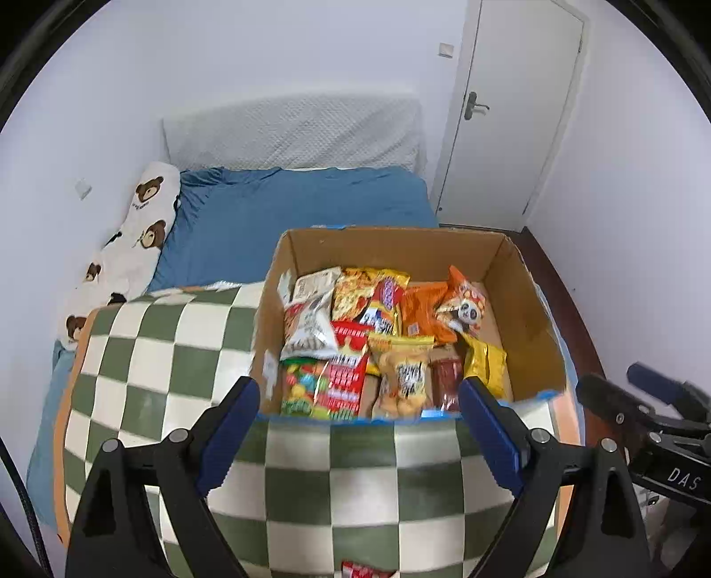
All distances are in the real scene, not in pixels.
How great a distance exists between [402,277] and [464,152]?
1.444 meters

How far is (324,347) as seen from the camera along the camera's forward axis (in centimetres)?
28.4

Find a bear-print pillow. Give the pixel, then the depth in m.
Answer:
(141, 231), 0.844 m

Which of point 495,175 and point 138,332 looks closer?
point 138,332

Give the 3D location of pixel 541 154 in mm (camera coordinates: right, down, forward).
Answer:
(1253, -988, 1338)

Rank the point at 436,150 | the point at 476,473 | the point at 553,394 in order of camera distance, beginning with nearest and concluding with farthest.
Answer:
the point at 553,394 < the point at 476,473 < the point at 436,150

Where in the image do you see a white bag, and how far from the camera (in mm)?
(308, 329), 289 mm

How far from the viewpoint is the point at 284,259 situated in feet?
1.130

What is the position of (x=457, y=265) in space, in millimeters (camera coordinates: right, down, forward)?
(151, -54, 390)

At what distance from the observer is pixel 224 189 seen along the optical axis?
1.159 metres

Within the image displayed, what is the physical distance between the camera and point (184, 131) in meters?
1.050

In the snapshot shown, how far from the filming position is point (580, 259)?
51.46 inches

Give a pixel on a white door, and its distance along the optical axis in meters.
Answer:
[510, 106], 1.101 meters

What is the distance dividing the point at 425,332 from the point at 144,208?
4.023 ft

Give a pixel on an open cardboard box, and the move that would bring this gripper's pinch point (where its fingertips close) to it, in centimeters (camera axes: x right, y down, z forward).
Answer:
(529, 319), offset (22.0, -1.1, 16.6)

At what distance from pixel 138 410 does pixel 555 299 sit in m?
2.053

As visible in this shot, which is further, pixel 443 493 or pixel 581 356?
pixel 581 356

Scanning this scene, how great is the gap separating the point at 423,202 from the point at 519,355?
101.3cm

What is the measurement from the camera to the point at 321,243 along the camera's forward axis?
360 mm

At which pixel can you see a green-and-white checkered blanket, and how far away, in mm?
[168, 355], 306 mm

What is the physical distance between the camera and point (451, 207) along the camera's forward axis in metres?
1.735

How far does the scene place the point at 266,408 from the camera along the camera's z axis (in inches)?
10.22

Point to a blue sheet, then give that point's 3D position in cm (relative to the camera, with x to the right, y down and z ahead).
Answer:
(289, 213), at (-27.5, -36.2, 106.5)
